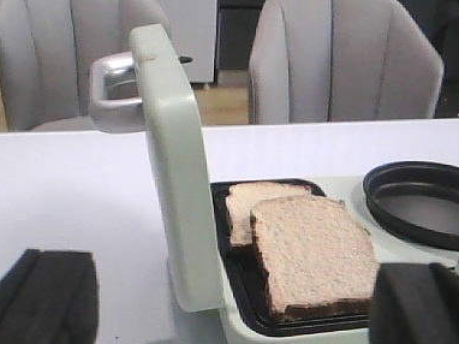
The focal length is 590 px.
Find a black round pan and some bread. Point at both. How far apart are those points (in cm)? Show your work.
Black round pan: at (441, 206), depth ~ 64.8 cm
Bread: at (315, 254), depth ~ 49.1 cm
Gap in the image plane ~ 16.1 cm
Depth gap = 64.8 - 49.1 = 15.7 cm
Total distance = sqrt(gap in the image plane**2 + depth gap**2) = sqrt(16.1**2 + 15.7**2) = 22.5 cm
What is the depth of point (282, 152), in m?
0.889
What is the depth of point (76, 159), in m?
0.825
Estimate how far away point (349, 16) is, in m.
1.465
